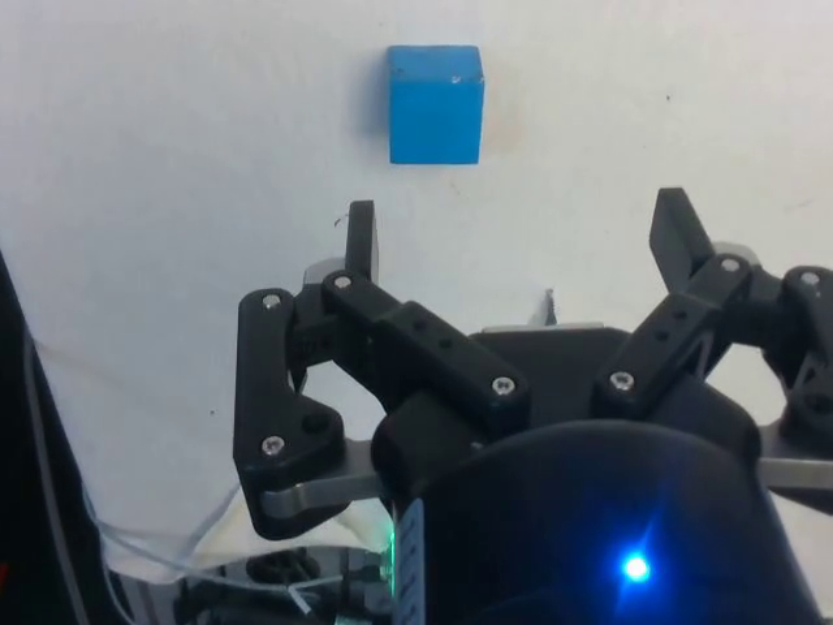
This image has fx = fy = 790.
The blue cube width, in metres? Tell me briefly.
My estimate is 0.051 m.
